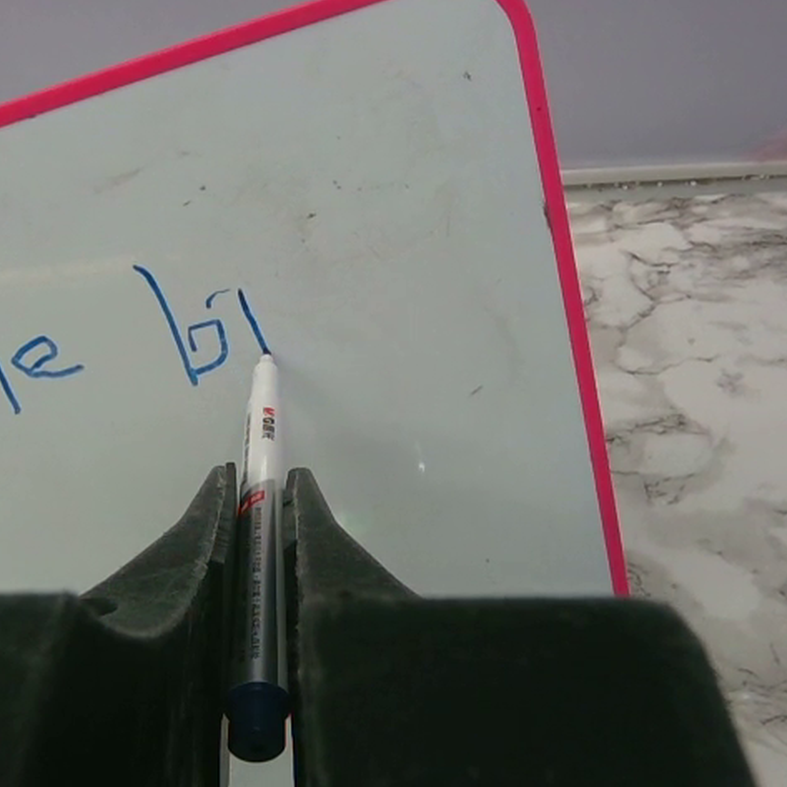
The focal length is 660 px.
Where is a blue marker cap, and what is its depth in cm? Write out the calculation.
Location: (260, 706)
Opposite edges: (257, 683), (257, 761)
Span in pixels = 761 - 683 = 78 px
True span ≈ 1.0 cm
Distance = focal length × true span / span in pixels = 660 × 1.0 / 78 = 8.5 cm
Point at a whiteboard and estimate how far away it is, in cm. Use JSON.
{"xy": [22, 298], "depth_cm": 19.9}
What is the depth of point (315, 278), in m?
0.199
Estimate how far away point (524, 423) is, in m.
0.209
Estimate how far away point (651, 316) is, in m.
0.401
